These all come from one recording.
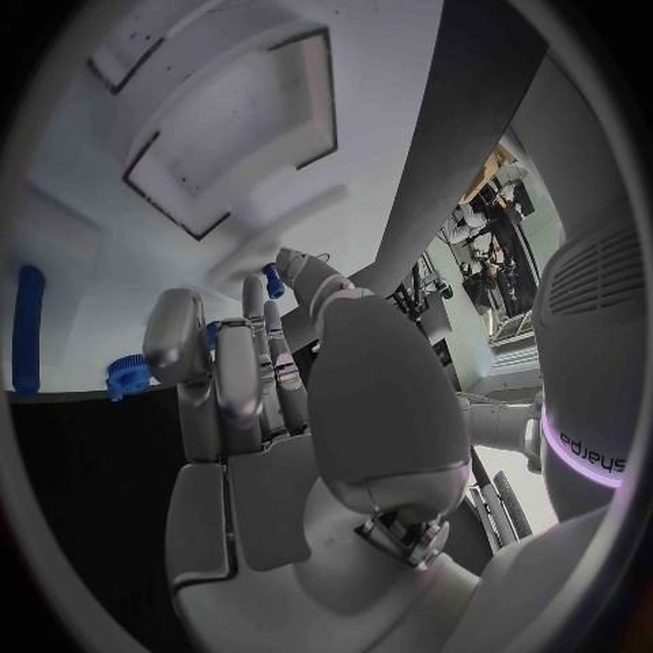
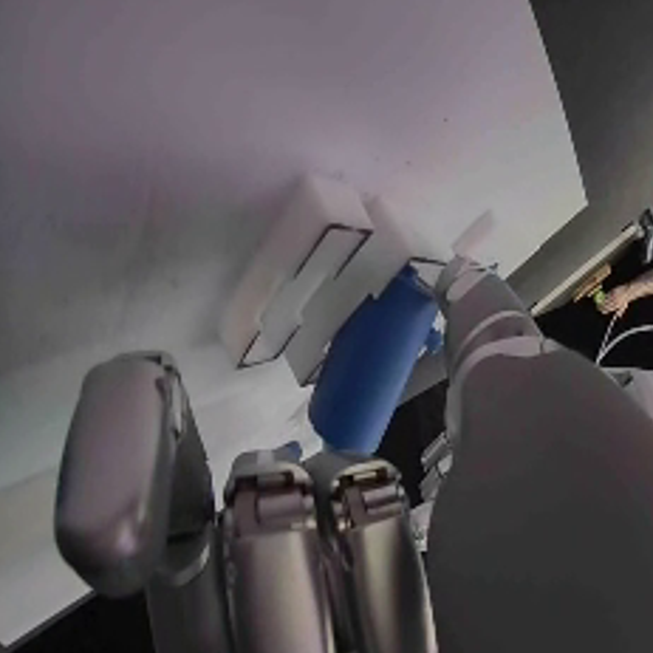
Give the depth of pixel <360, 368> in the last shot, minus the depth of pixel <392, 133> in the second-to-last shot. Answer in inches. 1.9 in.
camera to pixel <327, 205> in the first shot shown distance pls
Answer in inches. About 4.3 in.
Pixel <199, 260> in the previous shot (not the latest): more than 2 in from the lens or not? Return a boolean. True
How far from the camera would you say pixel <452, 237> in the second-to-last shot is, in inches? About 73.0 in.
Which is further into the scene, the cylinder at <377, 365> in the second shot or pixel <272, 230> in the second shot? The cylinder at <377, 365> in the second shot.
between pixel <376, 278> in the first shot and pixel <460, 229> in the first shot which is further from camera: Pixel <460, 229> in the first shot.
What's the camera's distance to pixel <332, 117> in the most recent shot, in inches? About 3.5 in.
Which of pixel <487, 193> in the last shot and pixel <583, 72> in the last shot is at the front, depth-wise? Pixel <583, 72> in the last shot.
